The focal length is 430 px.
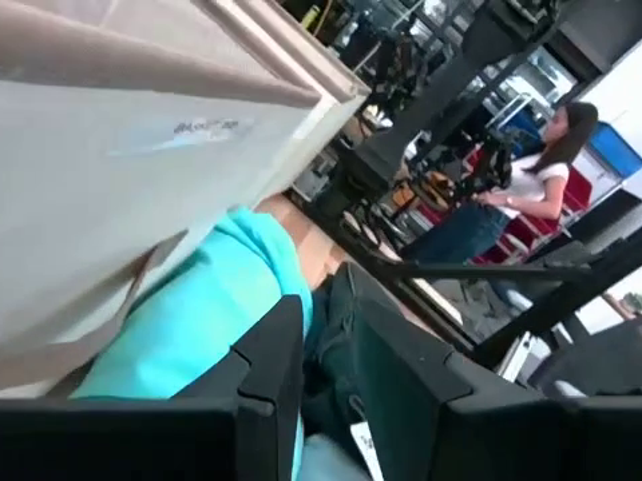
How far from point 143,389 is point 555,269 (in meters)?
0.66

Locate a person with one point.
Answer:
[522, 187]

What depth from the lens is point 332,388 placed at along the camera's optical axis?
32.6 cm

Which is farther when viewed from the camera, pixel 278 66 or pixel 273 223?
pixel 273 223

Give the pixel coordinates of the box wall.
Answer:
(54, 174)

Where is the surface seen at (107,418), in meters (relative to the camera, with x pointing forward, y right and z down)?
(0.033, -0.017, 0.014)

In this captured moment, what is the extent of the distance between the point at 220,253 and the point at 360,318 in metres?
0.26

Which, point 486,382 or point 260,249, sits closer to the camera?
point 486,382

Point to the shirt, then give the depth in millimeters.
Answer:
(209, 307), 270 millimeters

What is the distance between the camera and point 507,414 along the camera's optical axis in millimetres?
44

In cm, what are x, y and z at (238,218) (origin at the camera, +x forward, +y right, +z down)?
(40.8, -7.9, -2.1)

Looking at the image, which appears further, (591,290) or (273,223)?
(591,290)

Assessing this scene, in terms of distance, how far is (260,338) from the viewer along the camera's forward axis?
3.12 inches

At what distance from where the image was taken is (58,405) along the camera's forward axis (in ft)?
0.11

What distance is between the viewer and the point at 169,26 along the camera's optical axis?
0.26 metres

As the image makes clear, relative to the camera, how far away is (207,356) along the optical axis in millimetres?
240

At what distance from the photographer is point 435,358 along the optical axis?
0.239 feet

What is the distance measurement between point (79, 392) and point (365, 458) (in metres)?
0.19

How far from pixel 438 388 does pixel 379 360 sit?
0.02m

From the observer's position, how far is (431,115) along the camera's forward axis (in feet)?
2.14
